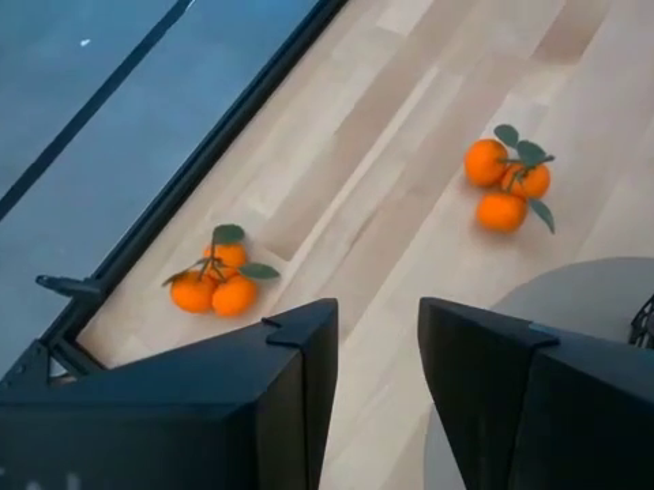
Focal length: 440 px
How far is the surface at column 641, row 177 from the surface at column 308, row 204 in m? 0.335 m
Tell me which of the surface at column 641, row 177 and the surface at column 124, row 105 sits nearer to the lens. the surface at column 641, row 177
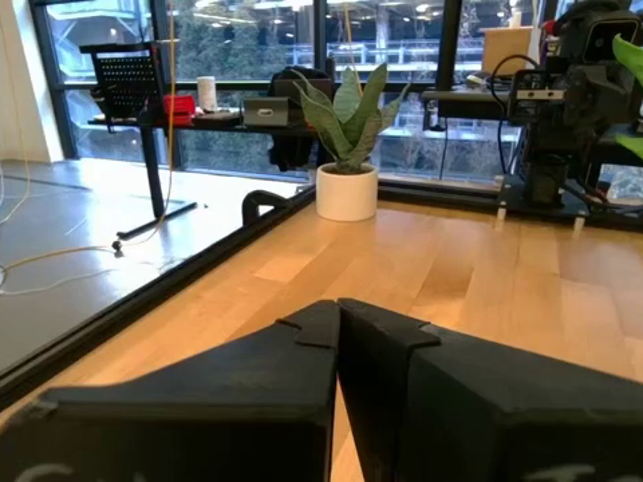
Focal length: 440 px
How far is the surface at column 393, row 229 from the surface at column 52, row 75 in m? 4.248 m
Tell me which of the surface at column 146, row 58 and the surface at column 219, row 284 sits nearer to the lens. the surface at column 219, row 284
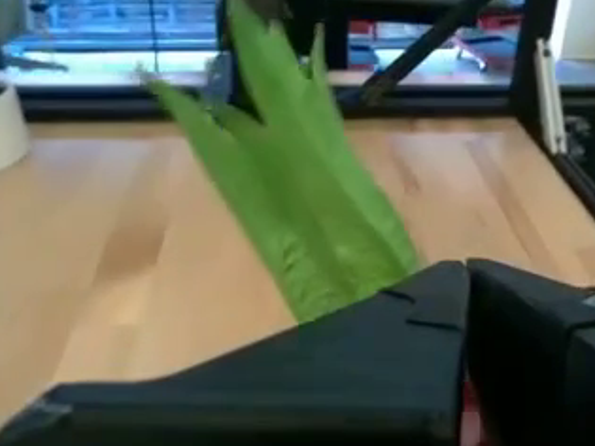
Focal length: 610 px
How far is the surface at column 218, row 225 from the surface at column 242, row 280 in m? 0.095 m
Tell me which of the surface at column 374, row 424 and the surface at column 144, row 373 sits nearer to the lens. the surface at column 374, row 424
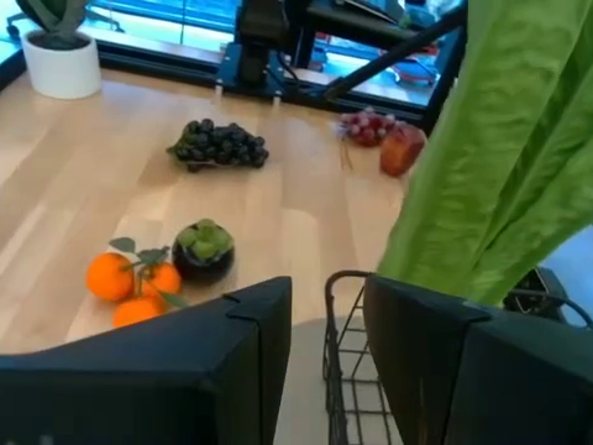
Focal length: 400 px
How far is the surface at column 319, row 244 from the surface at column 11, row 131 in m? 0.438 m
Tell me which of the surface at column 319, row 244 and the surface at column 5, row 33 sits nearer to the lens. the surface at column 319, row 244
